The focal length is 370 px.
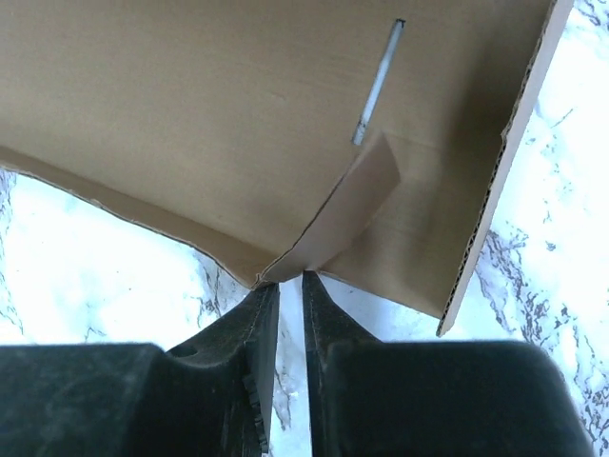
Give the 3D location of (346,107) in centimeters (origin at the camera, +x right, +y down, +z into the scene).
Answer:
(1.8, -5.7, 17.0)

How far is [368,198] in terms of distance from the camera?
16.4 centimetres

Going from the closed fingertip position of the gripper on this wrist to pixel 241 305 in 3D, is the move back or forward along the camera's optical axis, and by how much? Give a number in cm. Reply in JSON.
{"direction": "back", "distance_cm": 4.3}

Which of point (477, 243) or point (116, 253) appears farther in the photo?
point (116, 253)

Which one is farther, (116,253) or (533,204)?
(116,253)

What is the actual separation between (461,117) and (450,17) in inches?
1.80

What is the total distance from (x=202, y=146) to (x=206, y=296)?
0.073 m

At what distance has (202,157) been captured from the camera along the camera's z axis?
181 mm

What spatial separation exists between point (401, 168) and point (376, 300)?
0.197ft

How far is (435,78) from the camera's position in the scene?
0.164 meters

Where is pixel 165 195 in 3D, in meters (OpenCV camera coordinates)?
(-0.071, -0.018, 0.185)

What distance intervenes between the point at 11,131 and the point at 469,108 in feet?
0.761

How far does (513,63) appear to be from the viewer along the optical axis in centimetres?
15.8

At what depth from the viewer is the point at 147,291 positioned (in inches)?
7.31

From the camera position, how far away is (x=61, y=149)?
19.4 cm

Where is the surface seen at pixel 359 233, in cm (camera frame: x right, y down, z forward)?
(2.3, 0.1, 16.8)

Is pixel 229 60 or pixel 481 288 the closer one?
pixel 481 288

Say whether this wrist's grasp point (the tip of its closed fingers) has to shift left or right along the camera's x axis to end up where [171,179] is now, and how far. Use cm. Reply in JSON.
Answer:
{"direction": "left", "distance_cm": 6.1}

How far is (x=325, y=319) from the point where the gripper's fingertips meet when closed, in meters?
0.057

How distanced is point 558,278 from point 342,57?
0.446ft

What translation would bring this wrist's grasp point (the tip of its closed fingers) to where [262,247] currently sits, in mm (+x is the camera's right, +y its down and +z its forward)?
(-15, -12, 26)

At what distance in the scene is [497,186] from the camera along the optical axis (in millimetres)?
160

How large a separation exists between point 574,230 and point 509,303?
0.041 meters

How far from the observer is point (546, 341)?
0.156 metres

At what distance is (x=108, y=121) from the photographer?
0.625 ft
